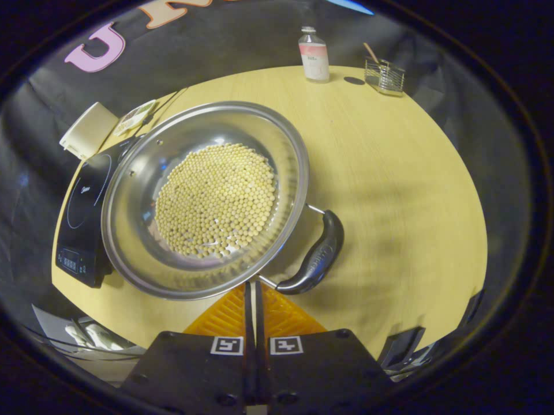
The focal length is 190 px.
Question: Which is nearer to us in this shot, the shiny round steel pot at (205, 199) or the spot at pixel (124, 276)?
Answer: spot at pixel (124, 276)

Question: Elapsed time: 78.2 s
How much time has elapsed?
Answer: 78.2 s

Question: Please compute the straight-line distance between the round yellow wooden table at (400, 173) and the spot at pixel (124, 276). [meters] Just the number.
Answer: 0.395

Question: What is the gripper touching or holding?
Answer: Apparently the metal pan's edge

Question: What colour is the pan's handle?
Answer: The handle is black.

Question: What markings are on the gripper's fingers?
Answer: They have square black-and-white markers on them.

